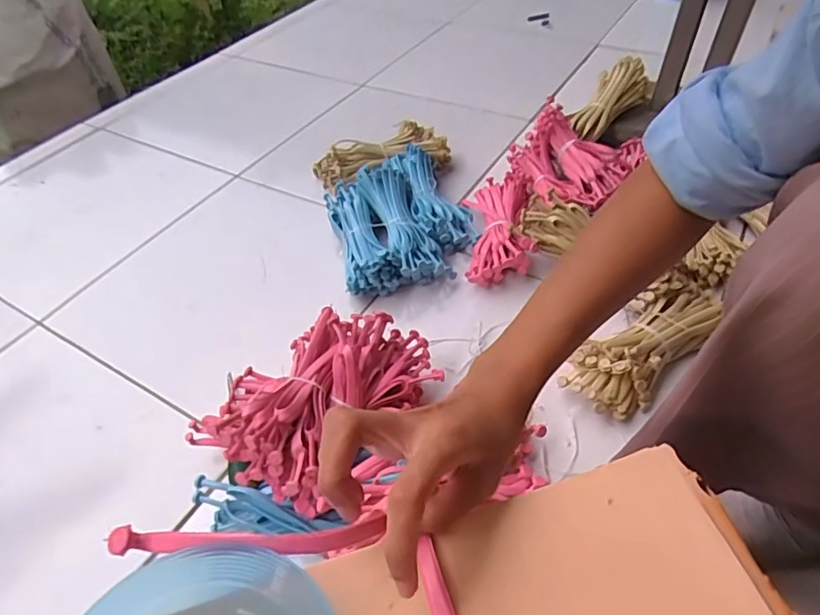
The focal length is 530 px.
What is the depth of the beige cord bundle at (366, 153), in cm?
91.1
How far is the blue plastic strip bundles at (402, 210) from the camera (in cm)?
79.8
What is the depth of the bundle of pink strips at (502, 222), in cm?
77.7
